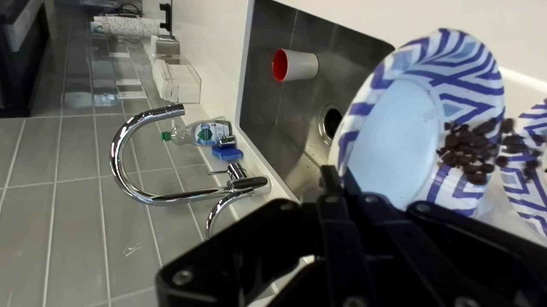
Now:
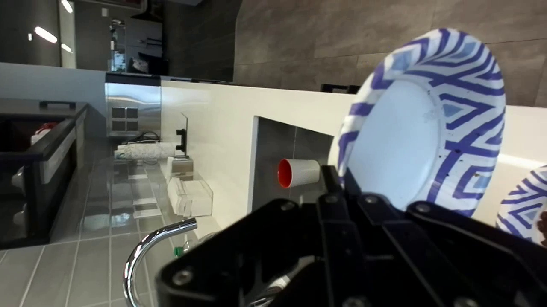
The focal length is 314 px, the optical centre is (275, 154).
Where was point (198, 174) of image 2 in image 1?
[184, 58]
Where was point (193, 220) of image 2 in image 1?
[180, 106]
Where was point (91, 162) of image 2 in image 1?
[66, 33]
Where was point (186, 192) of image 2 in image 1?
[172, 76]
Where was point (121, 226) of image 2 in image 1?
[105, 106]
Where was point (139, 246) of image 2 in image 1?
[124, 127]
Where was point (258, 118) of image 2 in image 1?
[254, 1]
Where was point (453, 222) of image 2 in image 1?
on the gripper
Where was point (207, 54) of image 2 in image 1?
out of view
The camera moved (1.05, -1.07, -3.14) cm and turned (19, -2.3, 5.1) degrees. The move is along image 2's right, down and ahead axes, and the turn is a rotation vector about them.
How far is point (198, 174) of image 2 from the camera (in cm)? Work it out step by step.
Match in image 1: (184, 58)
Lens distortion: small
Without the rotation = (184, 58) rotated by (-19, 2.3, -5.1) degrees = (198, 173)
Parallax in y = 173 - 174 = -1 px, too small to triangulate
Depth by eye ≈ 161.4 cm
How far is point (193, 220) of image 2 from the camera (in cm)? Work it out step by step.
Match in image 1: (180, 106)
Lens distortion: small
Without the rotation = (180, 106) rotated by (-19, 2.3, -5.1) degrees = (194, 219)
Parallax in x = 194 - 193 = 1 px, too small to triangulate
Depth by eye ≈ 76.5 cm
